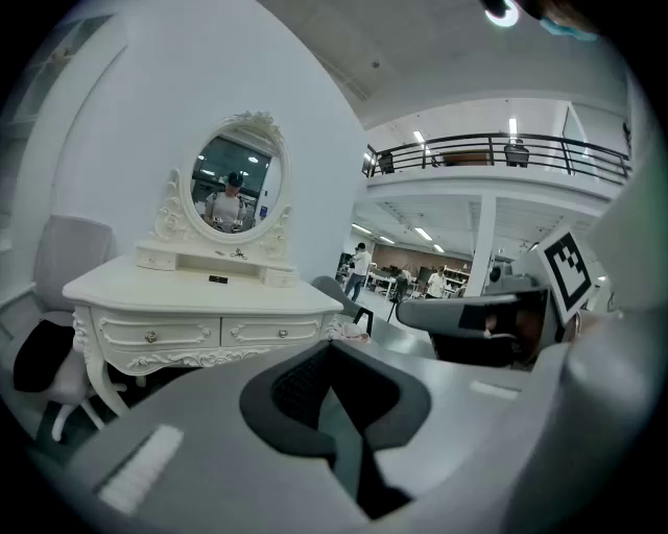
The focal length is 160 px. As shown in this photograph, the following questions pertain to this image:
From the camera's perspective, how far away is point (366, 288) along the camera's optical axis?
5.448m

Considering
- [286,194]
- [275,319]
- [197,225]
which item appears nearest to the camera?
[275,319]

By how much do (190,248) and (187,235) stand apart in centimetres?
6.4

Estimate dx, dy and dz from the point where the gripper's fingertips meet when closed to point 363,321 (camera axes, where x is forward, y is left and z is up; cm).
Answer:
(123.6, -27.5, -45.8)

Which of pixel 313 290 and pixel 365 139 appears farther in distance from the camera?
pixel 365 139

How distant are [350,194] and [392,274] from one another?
14.032ft

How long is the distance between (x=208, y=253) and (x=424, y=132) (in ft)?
14.320

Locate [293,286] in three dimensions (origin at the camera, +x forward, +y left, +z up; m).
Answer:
(0.767, 0.190, -0.108)

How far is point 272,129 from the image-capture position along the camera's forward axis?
658 mm

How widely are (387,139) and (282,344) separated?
4.546 m

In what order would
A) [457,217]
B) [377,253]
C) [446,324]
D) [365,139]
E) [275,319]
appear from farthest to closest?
1. [377,253]
2. [457,217]
3. [365,139]
4. [275,319]
5. [446,324]

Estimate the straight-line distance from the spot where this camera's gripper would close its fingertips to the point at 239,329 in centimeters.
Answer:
47.7

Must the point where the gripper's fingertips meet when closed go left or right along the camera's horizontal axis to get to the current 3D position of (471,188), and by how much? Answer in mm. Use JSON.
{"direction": "right", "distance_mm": 2152}

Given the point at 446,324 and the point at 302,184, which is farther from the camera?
the point at 302,184

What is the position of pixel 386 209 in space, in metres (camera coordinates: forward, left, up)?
(3.999, -1.477, 1.504)

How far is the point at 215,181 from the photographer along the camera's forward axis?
0.613 m

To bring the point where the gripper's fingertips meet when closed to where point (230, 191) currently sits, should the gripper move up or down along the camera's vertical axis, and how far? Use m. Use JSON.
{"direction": "up", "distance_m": 0.424}

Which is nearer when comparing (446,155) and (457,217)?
(446,155)

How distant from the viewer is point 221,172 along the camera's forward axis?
620mm

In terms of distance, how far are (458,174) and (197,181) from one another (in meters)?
3.185

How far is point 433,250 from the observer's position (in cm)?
505.8

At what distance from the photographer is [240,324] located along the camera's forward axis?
443 millimetres

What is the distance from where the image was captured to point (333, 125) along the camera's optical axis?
91.5cm

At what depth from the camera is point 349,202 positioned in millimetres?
1185

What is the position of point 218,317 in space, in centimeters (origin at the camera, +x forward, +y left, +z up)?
(39.7, 33.6, -15.8)

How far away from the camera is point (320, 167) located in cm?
94.0

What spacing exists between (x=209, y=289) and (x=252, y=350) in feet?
0.869
